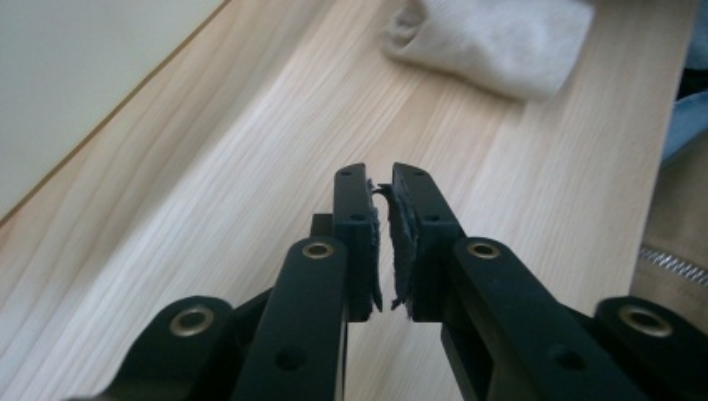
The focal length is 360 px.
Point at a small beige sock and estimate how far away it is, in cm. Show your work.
Position in the image: (505, 44)
Opposite edges: (384, 50), (578, 50)
Span in the image = 578 − 384 = 194 px
Actual span ≈ 9.0 cm
Depth = focal length × actual span ÷ span in the image = 360 × 9.0 ÷ 194 = 16.7 cm
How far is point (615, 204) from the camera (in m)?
0.18
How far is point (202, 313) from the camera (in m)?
0.06
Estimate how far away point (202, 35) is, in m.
0.18
